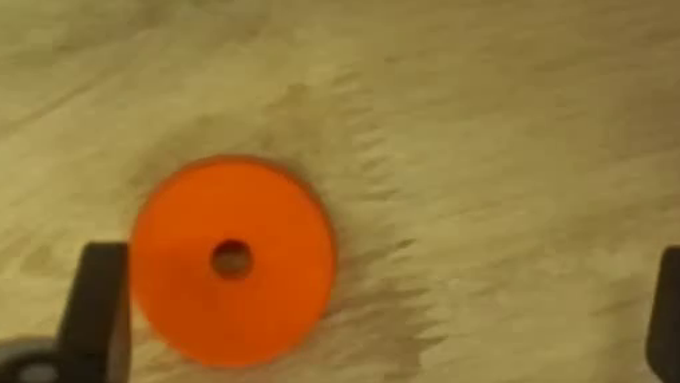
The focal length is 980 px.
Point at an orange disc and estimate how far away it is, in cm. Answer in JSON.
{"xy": [234, 269], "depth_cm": 17.8}
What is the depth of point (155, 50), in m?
0.178
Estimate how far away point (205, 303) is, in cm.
17.6
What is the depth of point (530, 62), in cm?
17.6
